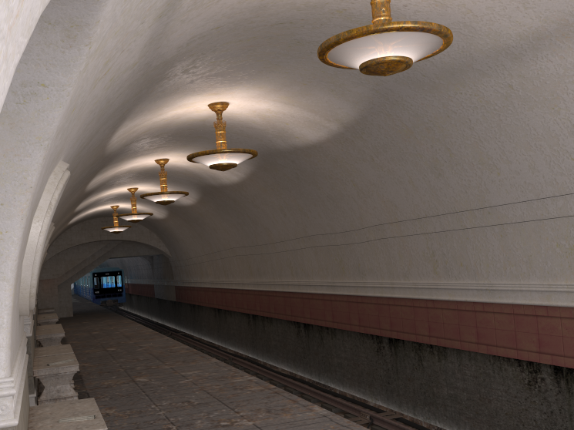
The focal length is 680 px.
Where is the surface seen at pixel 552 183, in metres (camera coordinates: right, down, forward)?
(2.82, -0.33, 7.27)

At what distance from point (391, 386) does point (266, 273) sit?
20.9 ft

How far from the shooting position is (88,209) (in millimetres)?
21761

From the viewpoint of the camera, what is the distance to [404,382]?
11.2m

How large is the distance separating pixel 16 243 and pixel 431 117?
5673 millimetres

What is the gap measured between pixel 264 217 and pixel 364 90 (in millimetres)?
7729

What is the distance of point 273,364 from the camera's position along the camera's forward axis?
57.7 ft

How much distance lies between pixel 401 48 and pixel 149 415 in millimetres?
5414

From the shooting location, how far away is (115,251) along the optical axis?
30.2m

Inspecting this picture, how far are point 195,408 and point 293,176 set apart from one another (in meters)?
5.47

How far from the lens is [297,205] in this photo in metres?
13.7

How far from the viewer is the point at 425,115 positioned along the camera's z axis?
820 centimetres

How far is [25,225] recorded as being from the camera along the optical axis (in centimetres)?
372

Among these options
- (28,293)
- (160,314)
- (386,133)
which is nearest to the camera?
(28,293)

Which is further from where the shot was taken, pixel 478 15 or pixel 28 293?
pixel 478 15

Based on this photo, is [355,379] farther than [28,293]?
Yes

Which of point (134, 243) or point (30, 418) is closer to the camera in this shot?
point (30, 418)

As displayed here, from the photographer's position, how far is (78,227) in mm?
27409

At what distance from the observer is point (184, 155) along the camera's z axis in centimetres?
1389

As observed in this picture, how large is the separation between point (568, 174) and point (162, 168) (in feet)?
29.8

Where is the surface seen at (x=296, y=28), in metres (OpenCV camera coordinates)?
(0.09, -1.85, 6.82)

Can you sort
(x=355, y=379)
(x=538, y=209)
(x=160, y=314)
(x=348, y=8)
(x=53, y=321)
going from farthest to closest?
(x=160, y=314)
(x=53, y=321)
(x=355, y=379)
(x=538, y=209)
(x=348, y=8)

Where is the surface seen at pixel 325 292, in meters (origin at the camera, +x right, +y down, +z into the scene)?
(0.78, 1.56, 13.74)
